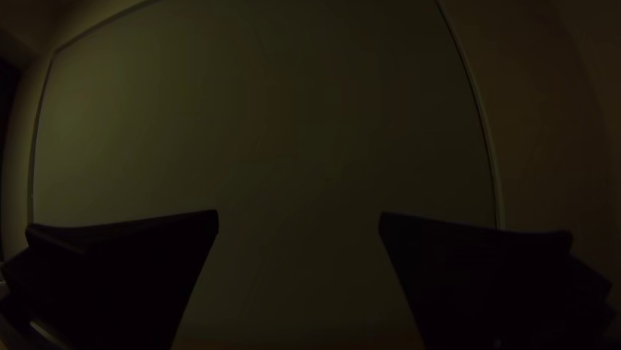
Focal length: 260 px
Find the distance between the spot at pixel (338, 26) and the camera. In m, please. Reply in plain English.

That's 0.702 m.

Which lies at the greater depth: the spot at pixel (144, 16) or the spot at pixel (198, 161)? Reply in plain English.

It would be the spot at pixel (144, 16).

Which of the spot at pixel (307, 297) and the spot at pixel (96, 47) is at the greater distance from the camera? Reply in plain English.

The spot at pixel (96, 47) is further.

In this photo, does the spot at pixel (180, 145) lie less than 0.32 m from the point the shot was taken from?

no

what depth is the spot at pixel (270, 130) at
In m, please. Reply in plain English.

I'd estimate 0.658 m.

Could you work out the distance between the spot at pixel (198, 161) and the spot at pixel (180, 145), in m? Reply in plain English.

approx 0.079 m

